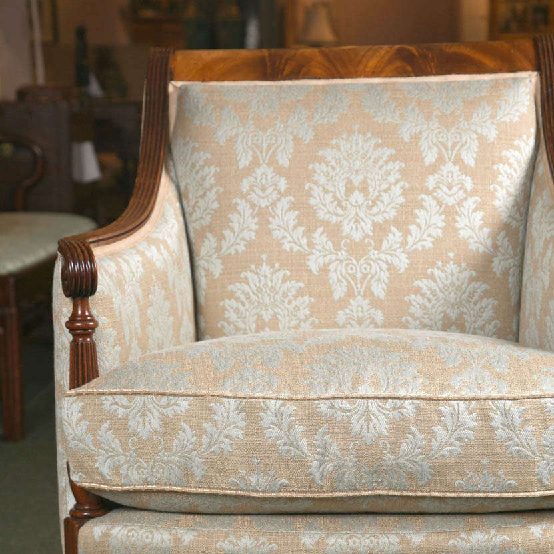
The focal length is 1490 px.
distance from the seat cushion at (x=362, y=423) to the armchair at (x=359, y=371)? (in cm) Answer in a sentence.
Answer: The vector from the seat cushion at (x=362, y=423) to the armchair at (x=359, y=371) has a length of 7.1 cm.
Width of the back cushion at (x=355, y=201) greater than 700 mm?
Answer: no
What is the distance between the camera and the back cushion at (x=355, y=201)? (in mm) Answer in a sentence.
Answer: The distance from the camera to the back cushion at (x=355, y=201) is 2041 mm.
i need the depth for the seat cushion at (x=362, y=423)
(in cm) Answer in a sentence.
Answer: Seen from the camera, the seat cushion at (x=362, y=423) lies at a depth of 154.2 cm.
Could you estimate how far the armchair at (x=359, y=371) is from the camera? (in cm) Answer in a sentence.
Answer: The armchair at (x=359, y=371) sits 158.6 cm from the camera.
